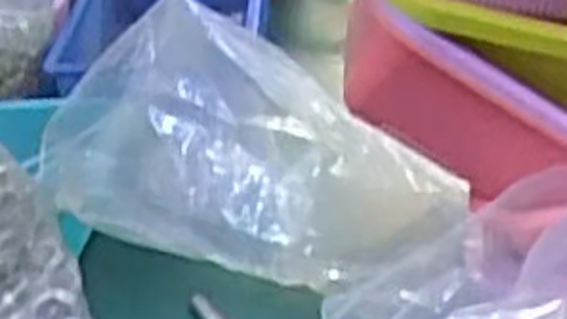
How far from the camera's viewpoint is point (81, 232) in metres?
0.878

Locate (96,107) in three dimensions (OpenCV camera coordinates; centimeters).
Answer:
(-14.4, -3.9, 90.3)

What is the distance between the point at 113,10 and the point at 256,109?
17.34 inches

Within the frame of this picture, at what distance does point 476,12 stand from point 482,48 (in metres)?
0.022

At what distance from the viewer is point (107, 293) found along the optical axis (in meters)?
0.883

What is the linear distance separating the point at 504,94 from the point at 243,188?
0.262 metres

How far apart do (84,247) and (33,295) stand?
4.36 inches

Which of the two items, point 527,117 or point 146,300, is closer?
point 527,117

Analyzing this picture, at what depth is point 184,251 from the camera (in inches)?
34.23

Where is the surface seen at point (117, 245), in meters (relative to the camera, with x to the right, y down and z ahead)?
(-0.123, 0.064, 0.880)

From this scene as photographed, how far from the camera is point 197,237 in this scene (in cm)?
87.9

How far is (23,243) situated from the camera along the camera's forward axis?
815 millimetres

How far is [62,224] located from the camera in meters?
0.882

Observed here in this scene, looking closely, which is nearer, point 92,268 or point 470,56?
point 470,56

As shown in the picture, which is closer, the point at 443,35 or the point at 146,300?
the point at 443,35

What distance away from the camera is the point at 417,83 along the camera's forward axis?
2.164ft

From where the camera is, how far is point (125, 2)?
4.340 feet

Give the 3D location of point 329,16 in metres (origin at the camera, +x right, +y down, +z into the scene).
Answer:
(0.051, -0.160, 1.333)

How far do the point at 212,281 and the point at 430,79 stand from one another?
29.0cm

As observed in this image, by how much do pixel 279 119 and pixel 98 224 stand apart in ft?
0.563

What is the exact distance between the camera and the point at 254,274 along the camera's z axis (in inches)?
34.19
